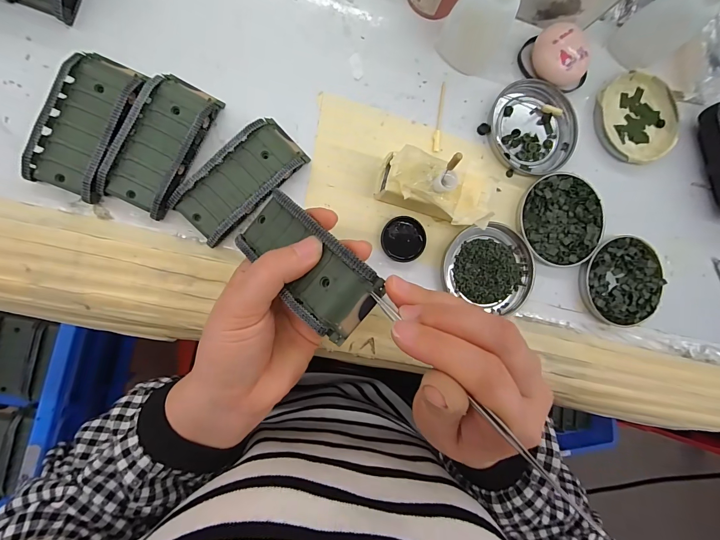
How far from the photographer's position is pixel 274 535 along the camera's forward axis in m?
0.17

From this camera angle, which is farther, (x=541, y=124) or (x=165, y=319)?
(x=541, y=124)

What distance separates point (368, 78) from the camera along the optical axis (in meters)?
0.27

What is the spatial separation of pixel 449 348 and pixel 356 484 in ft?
0.43

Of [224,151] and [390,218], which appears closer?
[224,151]

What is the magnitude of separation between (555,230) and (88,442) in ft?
1.31

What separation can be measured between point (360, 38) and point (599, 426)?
47.67 inches

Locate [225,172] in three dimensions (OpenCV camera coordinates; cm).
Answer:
(-9.6, -7.0, 24.3)

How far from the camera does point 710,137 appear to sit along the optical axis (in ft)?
1.02

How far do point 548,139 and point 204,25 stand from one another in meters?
0.29

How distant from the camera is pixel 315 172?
0.27 meters

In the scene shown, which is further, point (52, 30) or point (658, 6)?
point (658, 6)

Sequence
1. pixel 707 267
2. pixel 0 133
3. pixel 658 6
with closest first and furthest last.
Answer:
pixel 0 133
pixel 658 6
pixel 707 267

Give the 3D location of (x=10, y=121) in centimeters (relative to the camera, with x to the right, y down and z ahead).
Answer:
(-24.1, -10.2, 23.4)

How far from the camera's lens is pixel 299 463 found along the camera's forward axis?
0.21 m

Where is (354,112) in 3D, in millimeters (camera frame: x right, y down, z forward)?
(-4, -126, 272)

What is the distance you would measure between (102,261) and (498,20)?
31.9 cm

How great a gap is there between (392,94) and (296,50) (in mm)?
82

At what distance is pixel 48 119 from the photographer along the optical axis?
0.22m

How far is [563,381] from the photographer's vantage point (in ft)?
0.98

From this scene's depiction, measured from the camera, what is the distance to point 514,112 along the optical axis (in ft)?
0.96

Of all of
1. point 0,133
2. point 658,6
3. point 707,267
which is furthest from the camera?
point 707,267

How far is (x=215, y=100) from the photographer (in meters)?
0.25
